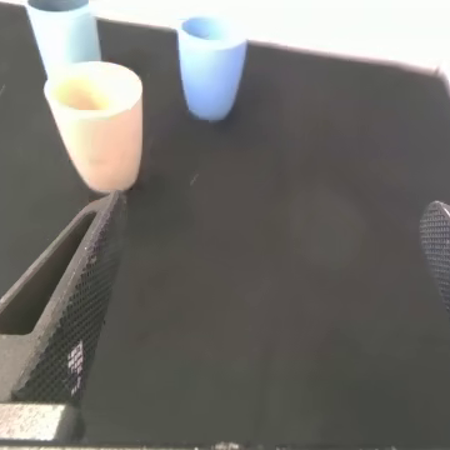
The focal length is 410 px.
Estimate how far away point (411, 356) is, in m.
0.329
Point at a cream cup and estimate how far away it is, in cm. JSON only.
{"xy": [99, 123], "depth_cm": 33.0}
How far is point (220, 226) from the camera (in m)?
0.395
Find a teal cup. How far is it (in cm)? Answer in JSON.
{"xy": [64, 29], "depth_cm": 43.3}
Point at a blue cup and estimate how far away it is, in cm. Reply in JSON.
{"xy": [211, 65], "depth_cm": 43.1}
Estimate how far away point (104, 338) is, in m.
0.315
